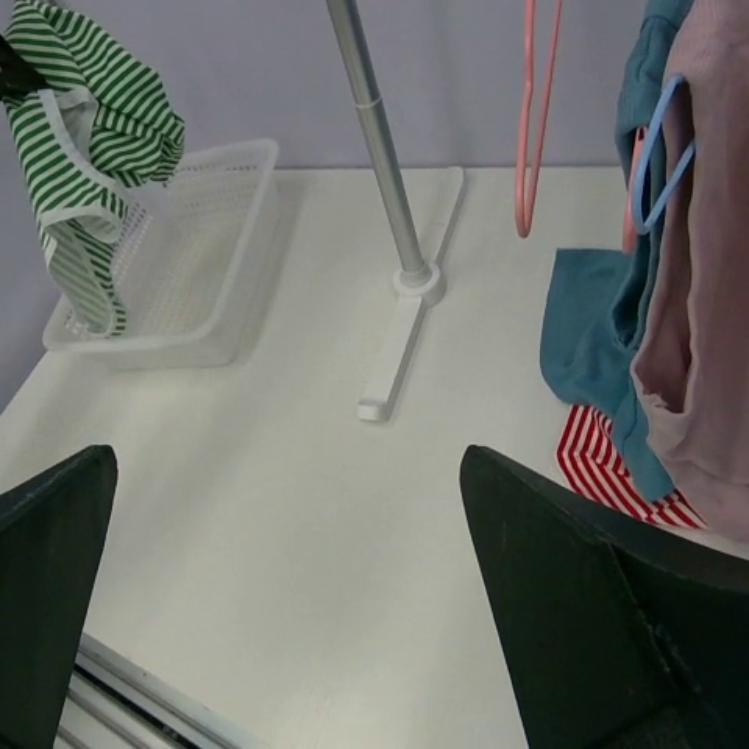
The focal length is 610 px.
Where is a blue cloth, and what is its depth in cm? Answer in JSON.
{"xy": [601, 289], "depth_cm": 61.5}
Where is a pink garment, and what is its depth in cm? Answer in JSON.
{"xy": [709, 248], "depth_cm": 29.4}
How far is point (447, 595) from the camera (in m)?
0.513
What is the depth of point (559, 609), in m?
0.097
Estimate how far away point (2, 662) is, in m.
0.093
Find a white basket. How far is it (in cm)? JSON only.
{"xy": [188, 264], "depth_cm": 90.5}
